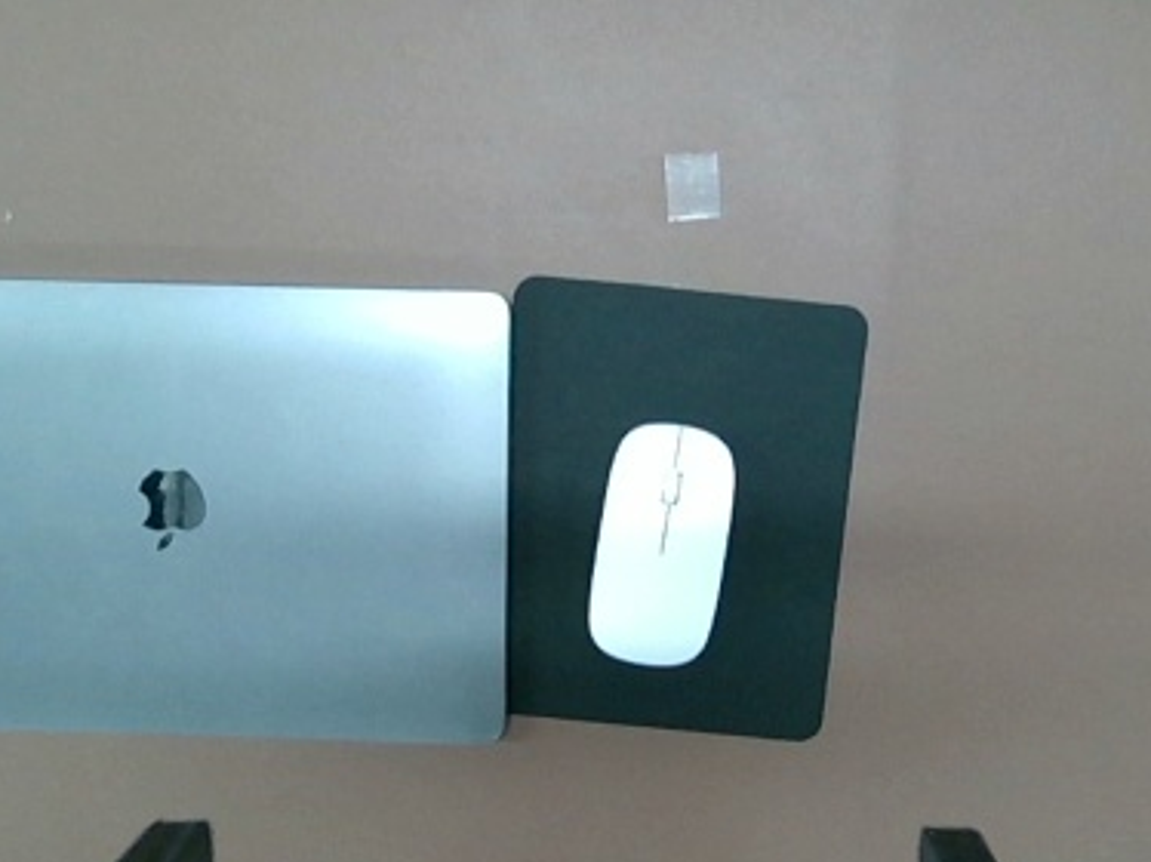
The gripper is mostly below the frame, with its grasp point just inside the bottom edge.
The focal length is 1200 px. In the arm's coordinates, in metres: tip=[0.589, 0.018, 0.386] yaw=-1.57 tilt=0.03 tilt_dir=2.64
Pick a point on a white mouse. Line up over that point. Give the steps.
White mouse: at (672, 484)
Going straight down, the gripper lands at: (635, 443)
Error right in the picture ≈ 0.017 m
Error up in the picture ≈ -0.018 m
Picture right, in the arm's axes = (cos(yaw), sin(yaw)) = (cos(-1.57), sin(-1.57)) = (0.001, -1.000)
Picture up, in the arm's axes = (-sin(yaw), cos(yaw)) = (1.000, 0.001)
Move = error right · picture right + error up · picture up = 0.017 · (0.001, -1.000) + (-0.018) · (1.000, 0.001) = (-0.018, -0.017) m
Goal = tip + move = (0.589, 0.018) + (-0.018, -0.017) = (0.571, 0.001) m
Distance to move = √((-0.018)² + (-0.017)²) = 0.025 m
Already lined up (within 0.02 m)? 0.025 ≥ 0.02, so no
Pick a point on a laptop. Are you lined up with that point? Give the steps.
Laptop: at (158, 506)
Going straight down, the gripper lands at: (635, 443)
Error right in the picture ≈ -0.216 m
Error up in the picture ≈ -0.025 m
Picture right, in the arm's axes = (cos(yaw), sin(yaw)) = (cos(-1.57), sin(-1.57)) = (0.001, -1.000)
Picture up, in the arm's axes = (-sin(yaw), cos(yaw)) = (1.000, 0.001)
Move = error right · picture right + error up · picture up = -0.216 · (0.001, -1.000) + (-0.025) · (1.000, 0.001) = (-0.025, 0.216) m
Goal = tip + move = (0.589, 0.018) + (-0.025, 0.216) = (0.564, 0.234) m
Distance to move = √((-0.025)² + 0.216²) = 0.217 m
Lined up (within 0.02 m)? 0.217 ≥ 0.02, so no
